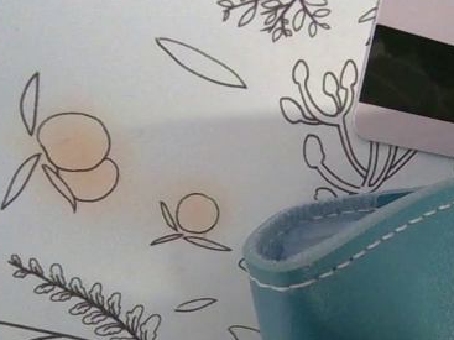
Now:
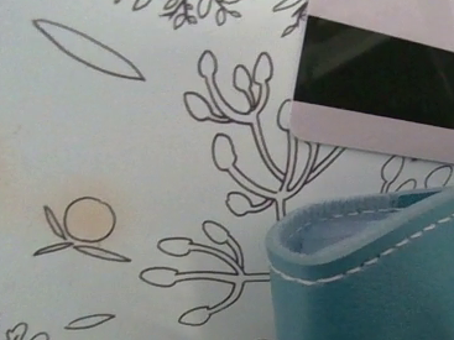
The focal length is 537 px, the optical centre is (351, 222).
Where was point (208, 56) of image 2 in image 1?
[301, 65]
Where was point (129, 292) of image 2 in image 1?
[229, 279]
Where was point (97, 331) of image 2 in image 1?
[201, 314]
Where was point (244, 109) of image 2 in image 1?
[332, 112]
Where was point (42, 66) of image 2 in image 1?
[162, 78]
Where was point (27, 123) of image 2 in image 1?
[149, 128]
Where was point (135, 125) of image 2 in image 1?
[238, 128]
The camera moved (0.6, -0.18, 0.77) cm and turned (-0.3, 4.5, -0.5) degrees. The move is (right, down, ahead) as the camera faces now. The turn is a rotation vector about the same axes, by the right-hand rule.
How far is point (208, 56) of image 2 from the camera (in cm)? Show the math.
Same point in image 1: (301, 65)
Lens distortion: small
Corrected for the turn = (301, 65) rotated by (0.3, -4.5, 0.5) degrees = (259, 60)
Shift in x = 259 - 208 = 51 px
Pixels from centre = 259 - 351 = -92 px
Depth = (focal length * move right - pixels from centre * move ahead) / shift = (537 * 0.6 - (-92) * 0.77) / 51 = (322.2 - (-70.84)) / 51 = 393.04 / 51 = 7.7 cm
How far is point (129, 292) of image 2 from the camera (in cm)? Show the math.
Same point in image 1: (229, 279)
Lens distortion: small
Corrected for the turn = (229, 279) rotated by (0.3, -4.5, 0.5) degrees = (183, 276)
Shift in x = 183 - 129 = 54 px
Pixels from centre = 183 - 351 = -168 px
Depth = (focal length * move right - pixels from centre * move ahead) / shift = (537 * 0.6 - (-168) * 0.77) / 54 = (322.2 - (-129.36)) / 54 = 451.56 / 54 = 8.4 cm
